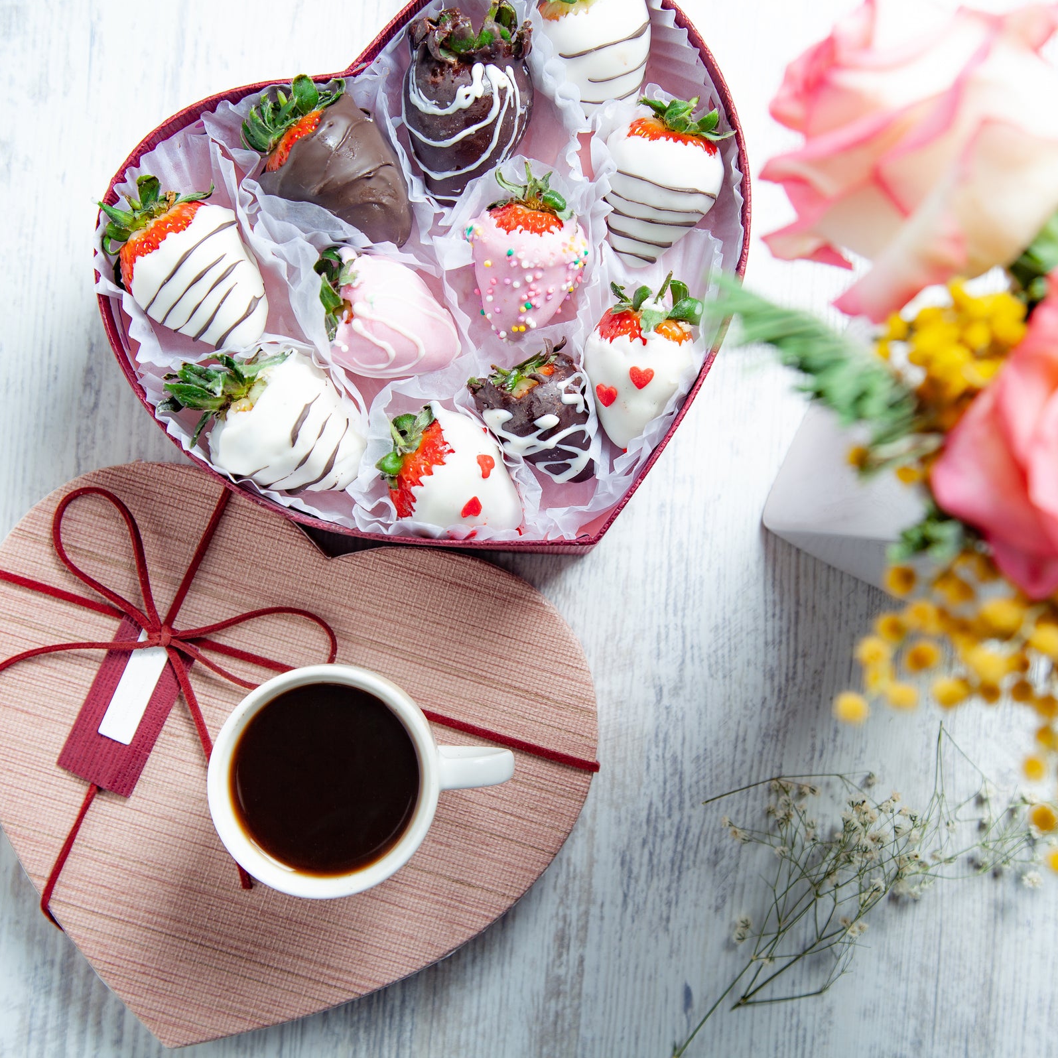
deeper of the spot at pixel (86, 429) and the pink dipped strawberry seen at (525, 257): the spot at pixel (86, 429)
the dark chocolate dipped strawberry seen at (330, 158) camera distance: 31.2 centimeters
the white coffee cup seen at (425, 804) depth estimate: 29.6 centimeters
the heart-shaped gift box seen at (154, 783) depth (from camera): 34.7 centimeters
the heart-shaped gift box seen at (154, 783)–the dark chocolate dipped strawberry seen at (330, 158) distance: 17.9 centimeters
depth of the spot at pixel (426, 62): 31.7 centimeters
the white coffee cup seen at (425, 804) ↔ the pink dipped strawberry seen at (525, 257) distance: 14.1 centimeters
